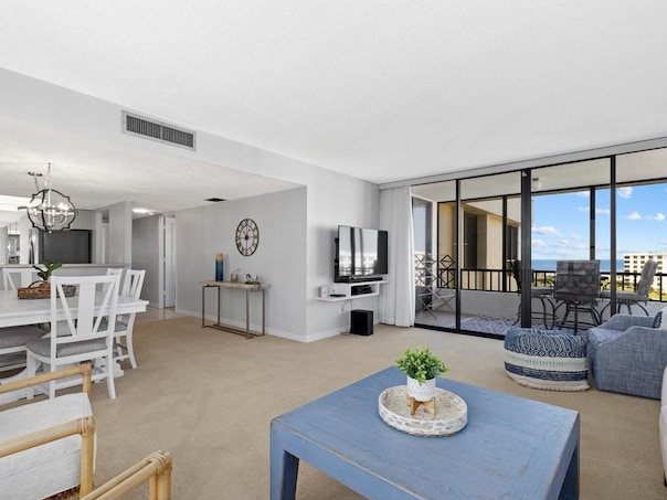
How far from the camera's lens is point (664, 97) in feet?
9.61

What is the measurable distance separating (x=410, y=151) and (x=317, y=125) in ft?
4.55

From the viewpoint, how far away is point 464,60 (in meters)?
2.38

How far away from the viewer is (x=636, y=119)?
3386 millimetres

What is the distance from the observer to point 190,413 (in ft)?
8.80

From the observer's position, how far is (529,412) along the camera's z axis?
1.71 meters

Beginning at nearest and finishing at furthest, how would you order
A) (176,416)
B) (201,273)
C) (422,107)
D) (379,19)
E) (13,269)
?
(379,19) < (176,416) < (422,107) < (13,269) < (201,273)

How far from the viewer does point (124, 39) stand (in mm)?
2169

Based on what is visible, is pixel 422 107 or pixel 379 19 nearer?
pixel 379 19

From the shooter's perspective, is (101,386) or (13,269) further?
(13,269)

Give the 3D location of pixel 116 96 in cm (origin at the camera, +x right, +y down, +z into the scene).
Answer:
(-177, -125, 296)

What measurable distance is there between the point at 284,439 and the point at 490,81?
272cm

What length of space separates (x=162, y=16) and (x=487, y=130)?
119 inches

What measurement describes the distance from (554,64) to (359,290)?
3849mm

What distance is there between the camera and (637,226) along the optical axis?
4289 millimetres

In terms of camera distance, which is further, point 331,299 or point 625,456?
point 331,299

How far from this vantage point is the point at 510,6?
1.87m

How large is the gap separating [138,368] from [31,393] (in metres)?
0.92

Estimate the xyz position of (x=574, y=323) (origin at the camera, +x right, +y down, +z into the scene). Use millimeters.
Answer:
(3201, 982, 4728)

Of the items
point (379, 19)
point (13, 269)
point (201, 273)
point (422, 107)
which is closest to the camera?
point (379, 19)

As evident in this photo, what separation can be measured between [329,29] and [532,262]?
4162 mm

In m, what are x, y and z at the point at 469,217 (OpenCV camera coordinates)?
(2.25, -0.53, 5.90)

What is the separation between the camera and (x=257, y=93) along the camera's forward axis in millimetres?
2869
